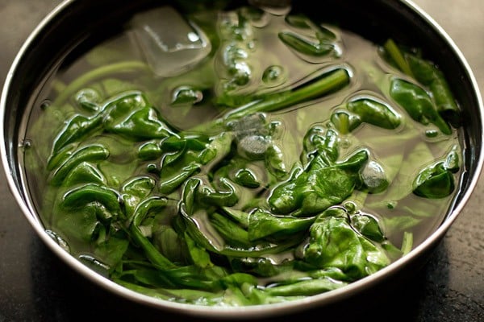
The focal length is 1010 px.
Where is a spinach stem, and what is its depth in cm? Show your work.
Pixel: (99, 74)
Endpoints: (55, 101), (139, 60)
Size in the image = sqrt((139 - 55)**2 + (101 - 60)**2) = 93 px
Actual size ~ 4.9 cm
Depth = focal length * actual size / size in the image = 1010 * 4.9 / 93 = 53.2 cm
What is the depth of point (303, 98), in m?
0.507
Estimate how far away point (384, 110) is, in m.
0.498
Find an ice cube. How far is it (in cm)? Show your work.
Pixel: (169, 41)
Endpoints: (133, 17), (200, 60)
Size in the image = sqrt((200 - 133)**2 + (60 - 17)**2) = 80 px
Actual size ~ 4.3 cm
Depth = focal length * actual size / size in the image = 1010 * 4.3 / 80 = 54.3 cm
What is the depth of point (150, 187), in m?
0.473
